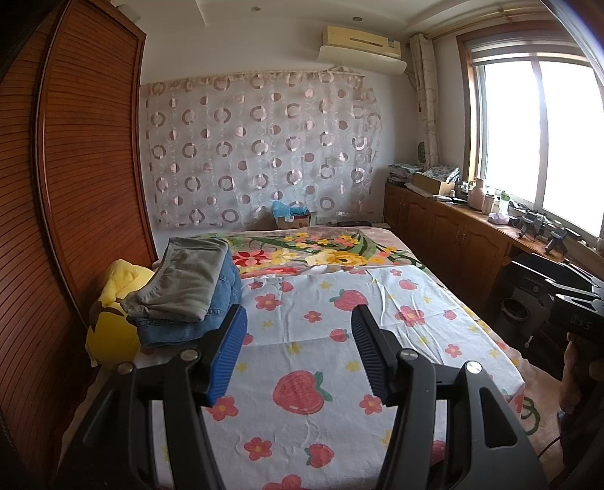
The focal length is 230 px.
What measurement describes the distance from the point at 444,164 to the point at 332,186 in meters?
1.142

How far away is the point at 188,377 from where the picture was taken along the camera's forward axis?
0.062 metres

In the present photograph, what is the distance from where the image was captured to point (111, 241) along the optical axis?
0.761 meters

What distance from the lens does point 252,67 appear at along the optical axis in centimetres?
156.0

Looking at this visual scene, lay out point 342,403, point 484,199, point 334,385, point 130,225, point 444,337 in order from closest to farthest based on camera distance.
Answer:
point 342,403 < point 334,385 < point 444,337 < point 130,225 < point 484,199

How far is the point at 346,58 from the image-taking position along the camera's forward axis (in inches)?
60.18

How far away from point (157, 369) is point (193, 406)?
28 mm

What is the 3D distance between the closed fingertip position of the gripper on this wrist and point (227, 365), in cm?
5.7

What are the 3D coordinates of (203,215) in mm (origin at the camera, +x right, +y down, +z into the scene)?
(-920, -339, 2051)

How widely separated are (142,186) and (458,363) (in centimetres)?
148.3

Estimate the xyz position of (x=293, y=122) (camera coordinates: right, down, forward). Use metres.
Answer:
(-0.063, -1.141, 1.848)

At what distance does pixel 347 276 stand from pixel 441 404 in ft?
1.252

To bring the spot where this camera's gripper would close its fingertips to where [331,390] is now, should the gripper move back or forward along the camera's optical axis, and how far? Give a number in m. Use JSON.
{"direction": "forward", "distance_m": 0.157}

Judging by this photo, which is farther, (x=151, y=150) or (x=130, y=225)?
(x=151, y=150)

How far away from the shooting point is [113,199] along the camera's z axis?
77.9cm

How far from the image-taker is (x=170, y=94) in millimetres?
1494

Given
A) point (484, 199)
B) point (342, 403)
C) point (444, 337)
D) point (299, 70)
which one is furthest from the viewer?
point (299, 70)

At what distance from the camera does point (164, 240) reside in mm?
2060

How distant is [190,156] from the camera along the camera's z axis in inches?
70.70

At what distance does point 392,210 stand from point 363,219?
1.022 ft

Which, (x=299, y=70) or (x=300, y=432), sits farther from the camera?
(x=299, y=70)

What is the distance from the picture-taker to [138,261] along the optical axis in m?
1.006

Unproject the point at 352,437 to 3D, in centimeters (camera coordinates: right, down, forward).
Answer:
(6.5, 23.3, 21.5)

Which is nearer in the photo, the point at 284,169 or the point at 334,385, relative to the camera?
the point at 334,385

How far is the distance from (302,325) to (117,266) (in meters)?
0.614

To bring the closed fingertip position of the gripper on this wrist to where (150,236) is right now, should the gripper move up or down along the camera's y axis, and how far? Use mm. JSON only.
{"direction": "up", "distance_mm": 116}

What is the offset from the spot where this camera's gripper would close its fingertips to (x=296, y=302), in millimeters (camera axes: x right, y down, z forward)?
(-8, 73, 351)
